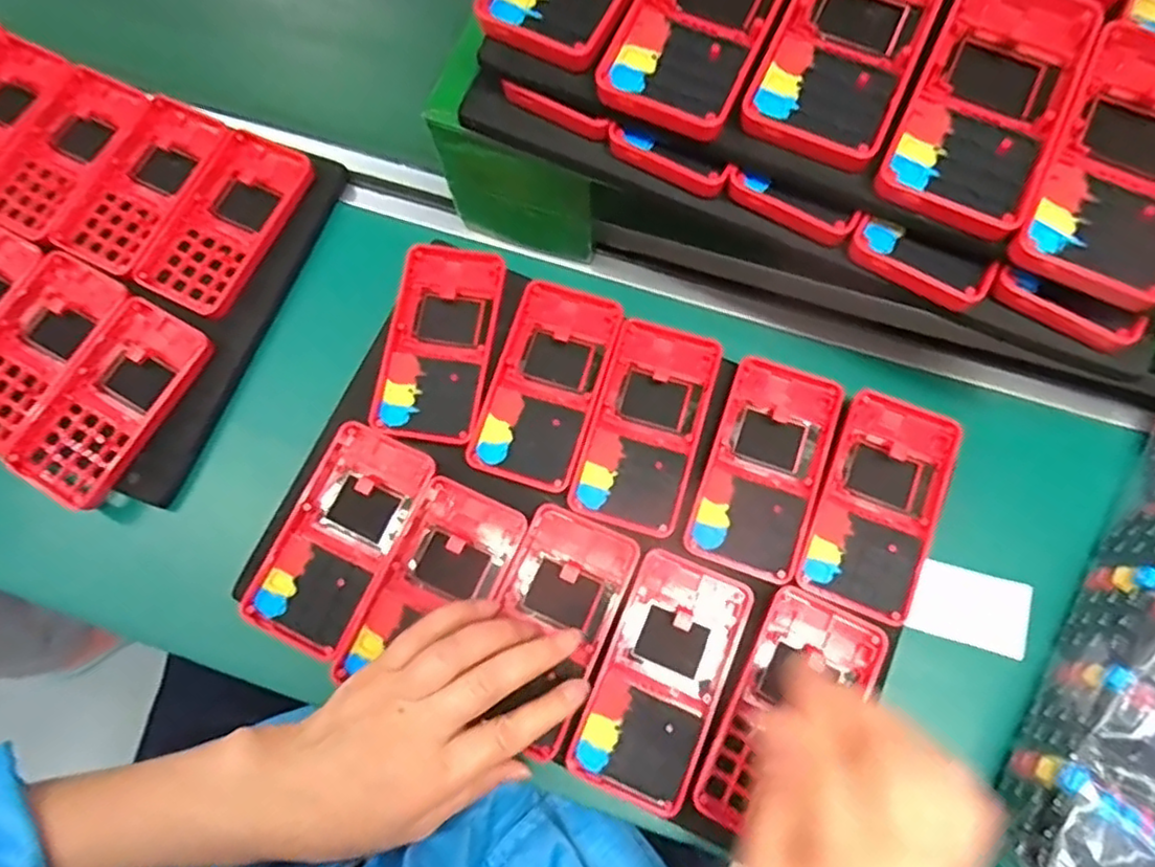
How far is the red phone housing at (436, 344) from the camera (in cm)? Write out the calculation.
Endpoints: (459, 248), (414, 439)
Real size ~ 11.7 cm
Apparent size = sqrt((459 - 414)**2 + (439 - 248)**2) = 196 px
Focal length ~ 690 px
Depth = focal length * real size / apparent size = 690 * 11.7 / 196 = 41.2 cm
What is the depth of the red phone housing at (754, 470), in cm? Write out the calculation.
Endpoints: (799, 370), (734, 570)
Real size ~ 11.9 cm
Apparent size = sqrt((799 - 734)**2 + (570 - 370)**2) = 210 px
Depth = focal length * real size / apparent size = 690 * 11.9 / 210 = 39.1 cm
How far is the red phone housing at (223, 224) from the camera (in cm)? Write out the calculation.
Endpoints: (278, 144), (172, 302)
Real size ~ 12.2 cm
Apparent size = sqrt((278 - 172)**2 + (302 - 144)**2) = 190 px
Depth = focal length * real size / apparent size = 690 * 12.2 / 190 = 44.3 cm
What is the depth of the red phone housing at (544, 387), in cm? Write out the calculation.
Endpoints: (576, 290), (512, 481)
Real size ~ 11.7 cm
Apparent size = sqrt((576 - 512)**2 + (481 - 290)**2) = 201 px
Depth = focal length * real size / apparent size = 690 * 11.7 / 201 = 40.2 cm
